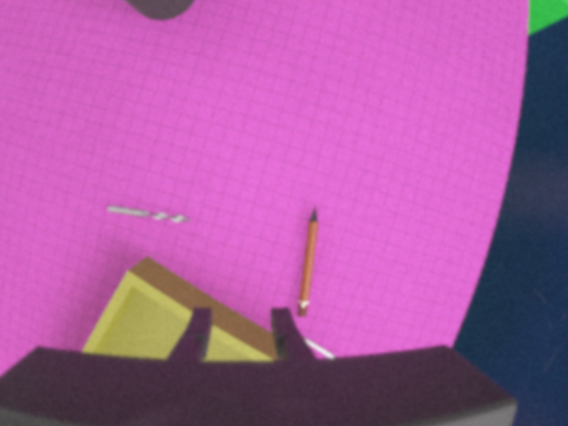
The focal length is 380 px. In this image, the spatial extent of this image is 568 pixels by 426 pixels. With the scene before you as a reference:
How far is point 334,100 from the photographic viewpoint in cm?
30.1

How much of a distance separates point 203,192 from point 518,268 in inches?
19.80

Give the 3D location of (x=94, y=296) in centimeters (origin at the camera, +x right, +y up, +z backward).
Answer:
(-16.4, -7.6, -29.8)

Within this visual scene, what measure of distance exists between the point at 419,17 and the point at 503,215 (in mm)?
436

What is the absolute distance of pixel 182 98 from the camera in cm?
29.0

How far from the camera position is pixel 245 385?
0.226ft

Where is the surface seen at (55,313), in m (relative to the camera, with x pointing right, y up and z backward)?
(-0.207, -0.096, -0.296)

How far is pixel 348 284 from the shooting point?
0.32 meters

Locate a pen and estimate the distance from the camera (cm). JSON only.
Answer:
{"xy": [308, 265], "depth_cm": 30.3}

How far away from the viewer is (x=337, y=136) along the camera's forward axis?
11.96 inches

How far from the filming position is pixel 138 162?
0.956ft

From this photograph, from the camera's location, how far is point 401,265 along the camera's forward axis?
319mm

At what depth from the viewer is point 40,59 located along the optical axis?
273mm
